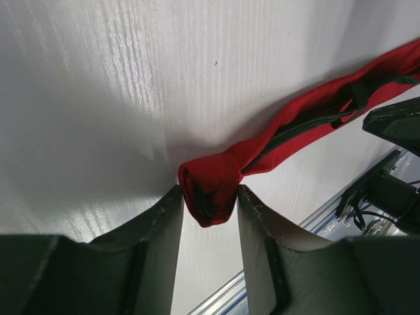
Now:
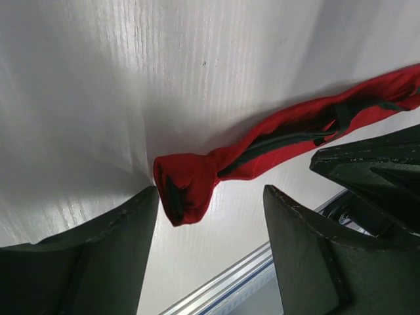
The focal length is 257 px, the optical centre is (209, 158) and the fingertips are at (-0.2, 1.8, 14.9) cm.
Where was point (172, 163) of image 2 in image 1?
[198, 167]
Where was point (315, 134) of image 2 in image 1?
[333, 116]
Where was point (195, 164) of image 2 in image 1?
[220, 165]
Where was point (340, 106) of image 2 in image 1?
[356, 85]
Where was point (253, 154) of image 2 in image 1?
[273, 145]
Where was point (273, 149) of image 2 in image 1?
[292, 137]
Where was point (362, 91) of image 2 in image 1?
[378, 67]
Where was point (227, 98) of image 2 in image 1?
[241, 94]
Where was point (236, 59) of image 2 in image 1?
[247, 55]
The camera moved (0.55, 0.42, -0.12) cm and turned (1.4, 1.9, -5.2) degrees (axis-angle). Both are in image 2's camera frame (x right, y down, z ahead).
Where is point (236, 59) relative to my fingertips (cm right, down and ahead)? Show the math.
In image 1: (247, 55)
Lens distortion: small
Corrected for the turn = (247, 55) rotated by (-1.4, -1.9, 5.2) degrees = (247, 66)
Parallax in x = 247 - 236 = 11 px
Pixels from centre = 247 - 209 = 38 px
Depth = (focal length × move right - pixels from centre × move ahead) / parallax = (257 × 0.55 - 38 × (-0.12)) / 11 = (141.35 - (-4.56)) / 11 = 145.91 / 11 = 13.3 cm
Right of the camera = (x - centre x) × depth / focal length = (236 - 209) × 13.3 / 257 = 1.4 cm
Down from the camera = (y - centre y) × depth / focal length = (59 - 158) × 13.3 / 257 = -5.1 cm
From the fingertips = (right, down, depth) - fingertips = (1.4, -5.1, 13.3) - (-0.2, 1.8, 14.9) = (1.6, -6.9, -1.6) cm
If I closed now, would that point be between the fingertips? no
